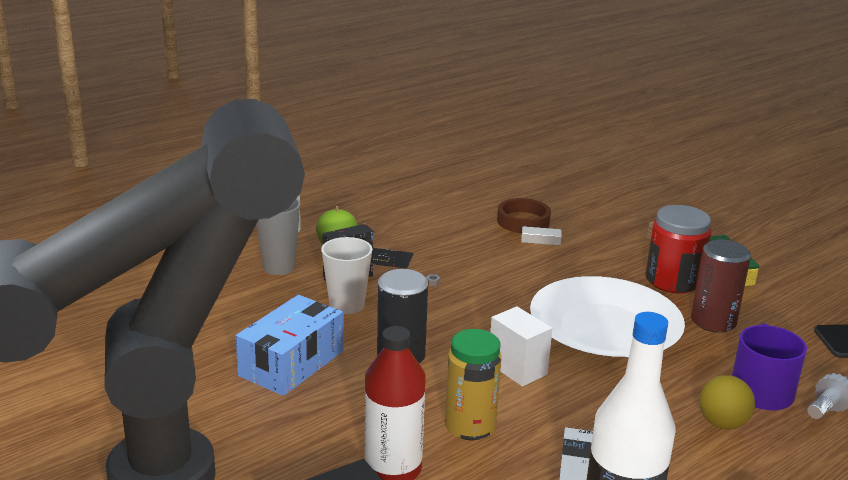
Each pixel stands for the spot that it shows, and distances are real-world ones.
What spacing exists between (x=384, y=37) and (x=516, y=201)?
1113 millimetres

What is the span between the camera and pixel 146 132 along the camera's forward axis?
2.081 meters

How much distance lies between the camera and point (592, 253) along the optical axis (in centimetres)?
167.1

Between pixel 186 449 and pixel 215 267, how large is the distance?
23.7cm

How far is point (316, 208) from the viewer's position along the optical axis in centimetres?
178.8

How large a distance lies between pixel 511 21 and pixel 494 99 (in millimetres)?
693

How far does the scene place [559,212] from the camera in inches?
71.12

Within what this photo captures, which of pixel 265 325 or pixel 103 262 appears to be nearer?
pixel 103 262

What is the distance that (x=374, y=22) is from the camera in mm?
2887

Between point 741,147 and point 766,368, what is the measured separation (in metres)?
0.943

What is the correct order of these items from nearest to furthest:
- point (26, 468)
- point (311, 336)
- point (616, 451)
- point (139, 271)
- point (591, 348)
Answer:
point (616, 451)
point (26, 468)
point (311, 336)
point (591, 348)
point (139, 271)

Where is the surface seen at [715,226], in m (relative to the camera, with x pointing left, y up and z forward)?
(-0.513, 0.024, 1.777)

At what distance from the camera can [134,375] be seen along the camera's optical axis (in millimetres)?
1019

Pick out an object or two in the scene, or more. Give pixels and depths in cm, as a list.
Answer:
- bolt [829, 395]: 127.7 cm
- can [720, 285]: 142.6 cm

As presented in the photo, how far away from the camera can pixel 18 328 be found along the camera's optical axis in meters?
0.995

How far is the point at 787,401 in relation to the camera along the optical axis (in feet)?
4.269

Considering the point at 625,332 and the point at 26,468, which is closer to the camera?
the point at 26,468

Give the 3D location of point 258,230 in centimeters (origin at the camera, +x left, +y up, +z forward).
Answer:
(25.3, 1.5, 154.4)
